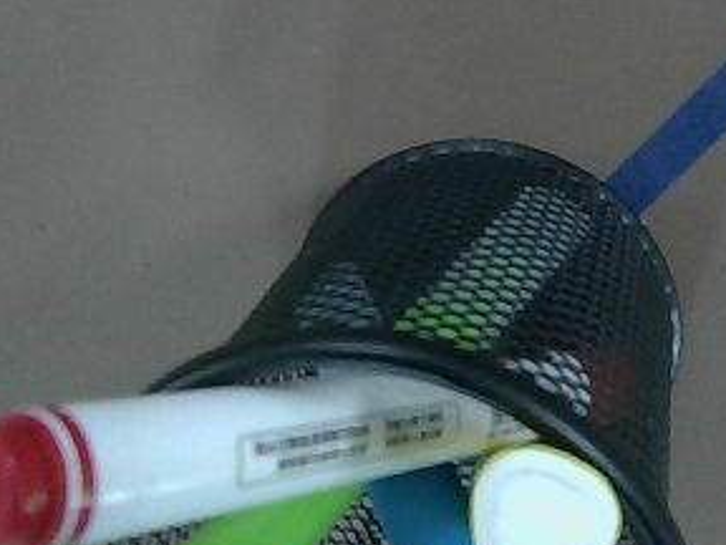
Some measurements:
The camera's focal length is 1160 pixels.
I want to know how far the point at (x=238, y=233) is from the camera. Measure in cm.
24.9 cm
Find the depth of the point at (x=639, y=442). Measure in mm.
161 mm
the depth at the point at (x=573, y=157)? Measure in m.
0.223 m
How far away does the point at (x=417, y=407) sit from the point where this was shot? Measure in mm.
162 mm
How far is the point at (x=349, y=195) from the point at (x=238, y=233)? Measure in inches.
1.2 in
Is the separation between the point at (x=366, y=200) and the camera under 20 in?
yes
